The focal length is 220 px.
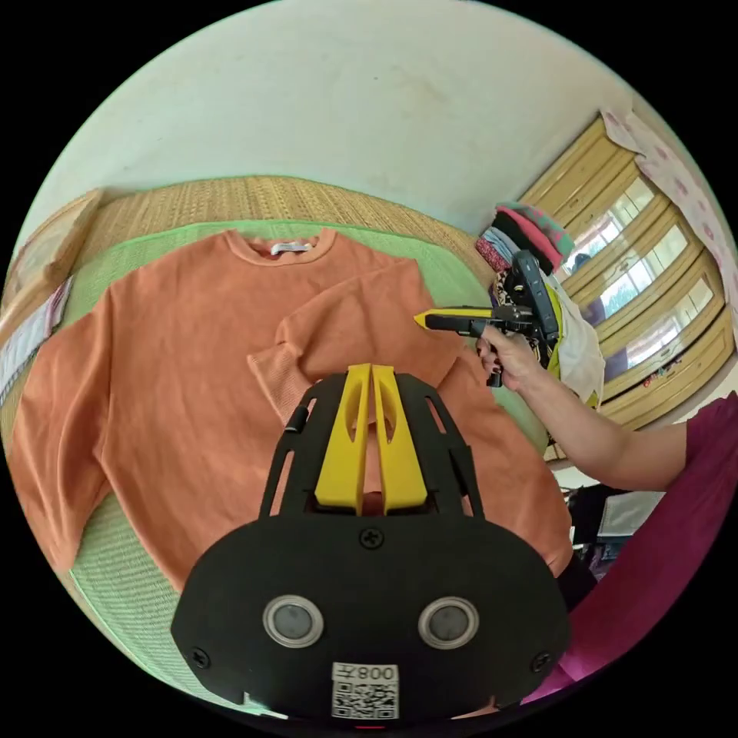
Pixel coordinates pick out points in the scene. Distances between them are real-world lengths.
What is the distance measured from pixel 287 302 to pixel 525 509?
1.786ft

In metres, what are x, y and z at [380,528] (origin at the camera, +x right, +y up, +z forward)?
(0.002, -0.041, 0.049)

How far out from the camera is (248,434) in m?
0.19

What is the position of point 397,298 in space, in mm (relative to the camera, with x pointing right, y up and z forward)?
(49, 143, 384)

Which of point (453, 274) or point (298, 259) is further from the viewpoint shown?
point (453, 274)

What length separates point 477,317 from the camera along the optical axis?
25.9 centimetres

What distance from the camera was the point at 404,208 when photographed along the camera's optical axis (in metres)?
0.73

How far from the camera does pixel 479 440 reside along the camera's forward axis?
0.32 m

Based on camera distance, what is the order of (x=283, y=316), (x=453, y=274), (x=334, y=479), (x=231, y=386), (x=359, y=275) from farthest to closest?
(x=453, y=274)
(x=359, y=275)
(x=283, y=316)
(x=231, y=386)
(x=334, y=479)

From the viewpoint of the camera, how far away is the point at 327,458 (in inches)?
2.89

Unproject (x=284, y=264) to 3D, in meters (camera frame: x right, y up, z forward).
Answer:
(-0.134, 0.174, 0.294)

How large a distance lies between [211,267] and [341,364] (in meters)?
0.24

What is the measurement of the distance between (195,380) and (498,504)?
0.46 meters

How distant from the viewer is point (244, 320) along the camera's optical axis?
23.6cm

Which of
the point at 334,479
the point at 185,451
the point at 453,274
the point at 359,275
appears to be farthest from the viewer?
the point at 453,274

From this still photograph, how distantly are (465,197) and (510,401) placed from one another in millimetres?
1064

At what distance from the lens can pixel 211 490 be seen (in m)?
0.15

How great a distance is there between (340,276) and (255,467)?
12.25 inches

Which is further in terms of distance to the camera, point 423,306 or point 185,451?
point 423,306

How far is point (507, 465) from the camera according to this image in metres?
0.33

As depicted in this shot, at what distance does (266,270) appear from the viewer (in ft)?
0.91

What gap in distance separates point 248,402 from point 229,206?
1.437 feet

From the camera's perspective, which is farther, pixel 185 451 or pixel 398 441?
pixel 185 451
